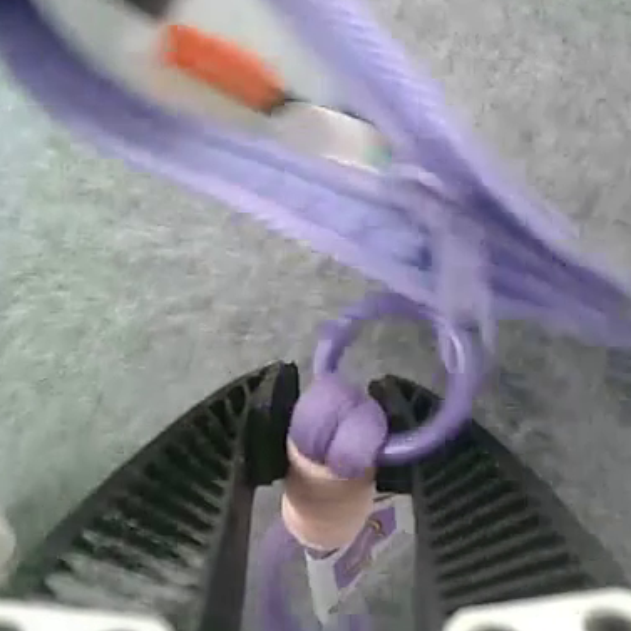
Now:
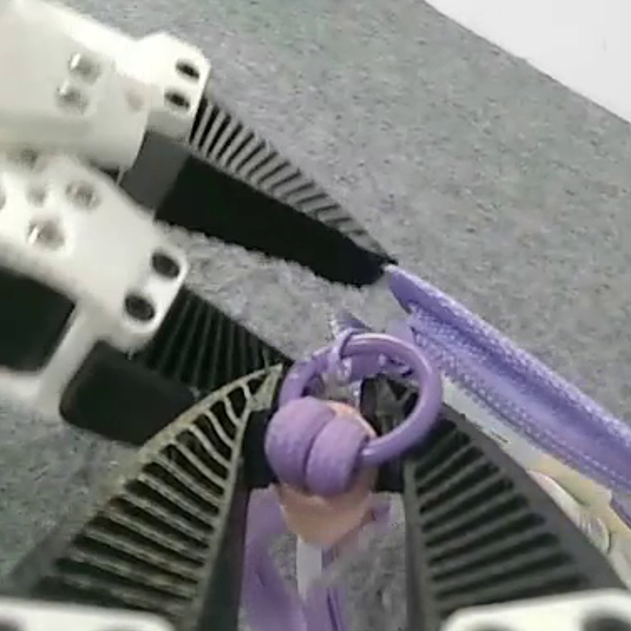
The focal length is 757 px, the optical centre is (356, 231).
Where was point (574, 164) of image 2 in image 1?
out of view
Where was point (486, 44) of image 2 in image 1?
out of view
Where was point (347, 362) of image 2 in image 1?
moved
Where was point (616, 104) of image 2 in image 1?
out of view
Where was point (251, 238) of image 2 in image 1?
moved
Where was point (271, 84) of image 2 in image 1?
[474, 14]
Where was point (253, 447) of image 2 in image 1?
on the gripper
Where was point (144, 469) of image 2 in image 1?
on the gripper
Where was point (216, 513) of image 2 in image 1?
on the gripper
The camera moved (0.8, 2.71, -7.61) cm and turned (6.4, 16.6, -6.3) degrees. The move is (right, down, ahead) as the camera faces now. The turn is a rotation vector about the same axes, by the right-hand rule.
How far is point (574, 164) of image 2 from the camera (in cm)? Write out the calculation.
Same point in image 1: out of view, so can't triangulate
Depth by eye ≈ 48.3 cm
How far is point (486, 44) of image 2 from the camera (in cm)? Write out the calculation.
Same point in image 1: out of view, so can't triangulate
Depth by eye ≈ 56.3 cm
